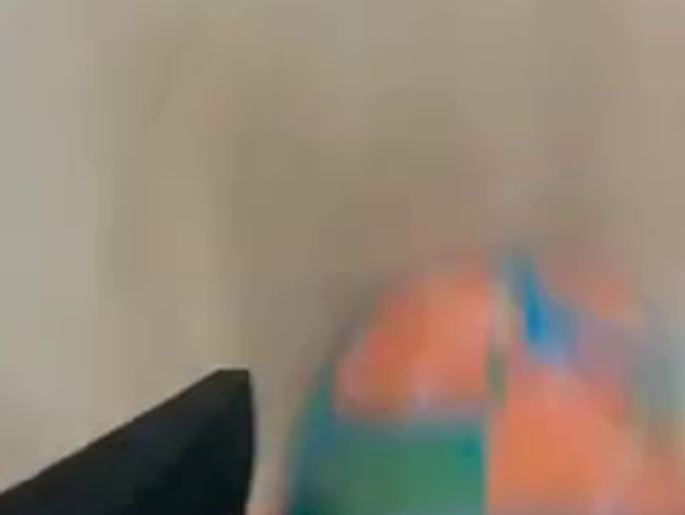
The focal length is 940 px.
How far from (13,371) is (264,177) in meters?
0.053

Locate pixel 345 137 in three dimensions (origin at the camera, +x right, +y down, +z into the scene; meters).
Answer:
(0.001, -0.017, 0.130)

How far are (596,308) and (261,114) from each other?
0.056 metres

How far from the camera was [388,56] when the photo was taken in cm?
12.4

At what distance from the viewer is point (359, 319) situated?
0.141 m

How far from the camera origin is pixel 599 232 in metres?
0.131

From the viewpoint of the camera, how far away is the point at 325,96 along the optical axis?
5.03 inches

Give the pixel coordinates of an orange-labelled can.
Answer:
[501,484]

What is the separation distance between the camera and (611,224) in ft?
0.426

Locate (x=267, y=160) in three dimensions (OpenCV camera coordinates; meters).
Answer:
(-0.010, -0.014, 0.133)

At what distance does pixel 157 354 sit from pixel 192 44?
0.161 feet

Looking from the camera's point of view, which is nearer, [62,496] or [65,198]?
[62,496]

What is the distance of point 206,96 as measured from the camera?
13.0 centimetres

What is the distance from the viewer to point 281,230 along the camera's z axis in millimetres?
137

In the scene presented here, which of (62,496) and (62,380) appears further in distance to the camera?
(62,380)

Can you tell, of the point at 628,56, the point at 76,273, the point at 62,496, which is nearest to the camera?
the point at 62,496

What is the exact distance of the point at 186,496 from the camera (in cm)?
8.6

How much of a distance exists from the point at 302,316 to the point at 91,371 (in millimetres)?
35
